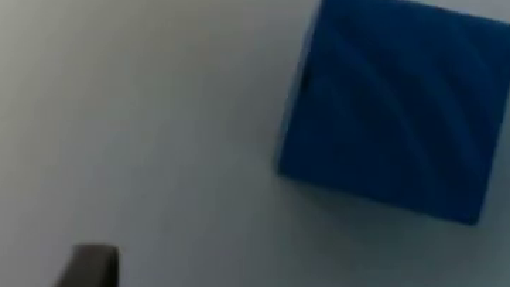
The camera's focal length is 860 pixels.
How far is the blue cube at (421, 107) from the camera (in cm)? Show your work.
Real size ≈ 4.9 cm
Opposite edges: (297, 79), (501, 126)
Apparent size = √((501 − 297)² + (126 − 79)²) = 209 px
Depth = focal length × real size ÷ apparent size = 860 × 4.9 ÷ 209 = 20.2 cm
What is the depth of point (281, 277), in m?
0.259
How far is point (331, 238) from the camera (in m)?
0.259
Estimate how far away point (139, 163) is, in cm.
26.9
